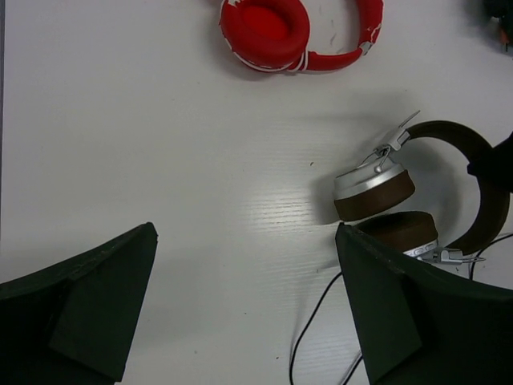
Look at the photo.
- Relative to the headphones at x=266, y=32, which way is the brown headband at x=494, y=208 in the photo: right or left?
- Right
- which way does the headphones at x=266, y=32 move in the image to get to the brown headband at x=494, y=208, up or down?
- Down
